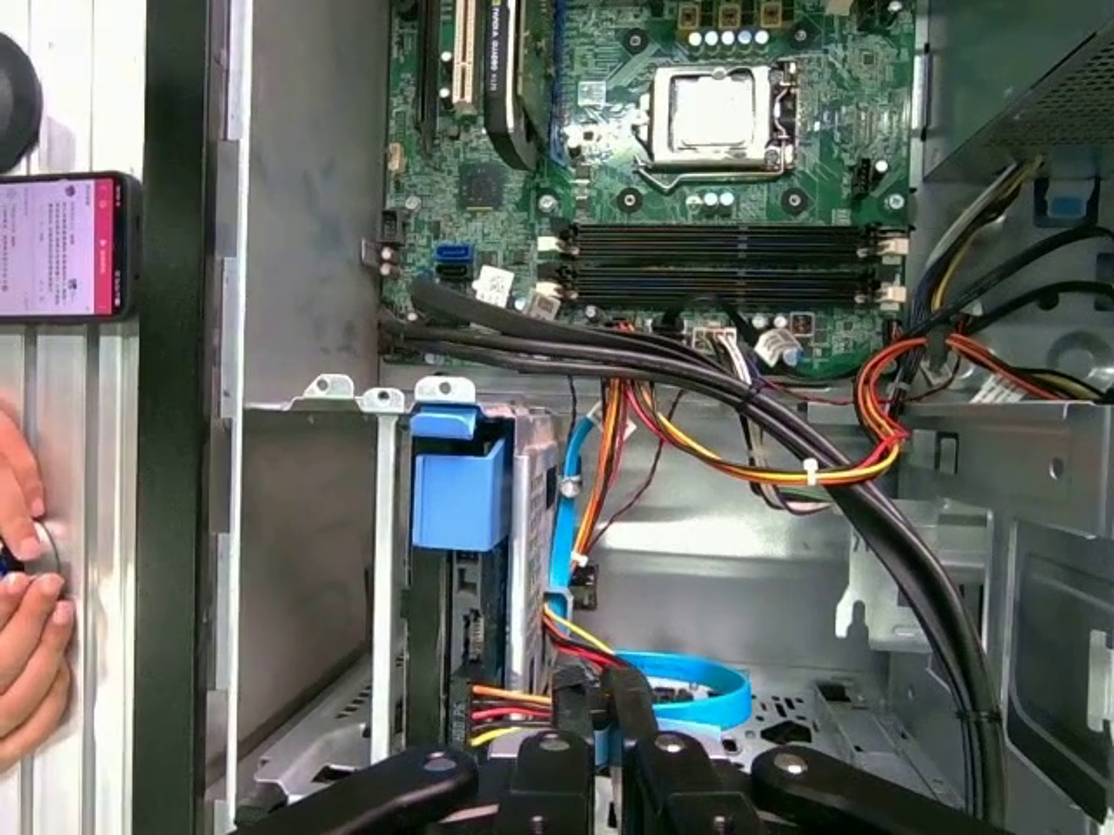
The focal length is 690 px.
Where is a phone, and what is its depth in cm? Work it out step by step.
Pixel: (61, 242)
Edge pixels: (71, 173), (71, 320)
Span in the image = 320 - 173 = 147 px
True span ≈ 8.0 cm
Depth = focal length * true span / span in the image = 690 * 8.0 / 147 = 37.6 cm
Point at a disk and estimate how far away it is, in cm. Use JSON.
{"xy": [465, 521], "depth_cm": 19.2}
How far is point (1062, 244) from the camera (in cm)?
27.8
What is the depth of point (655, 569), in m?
0.342
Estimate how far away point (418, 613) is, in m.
0.198
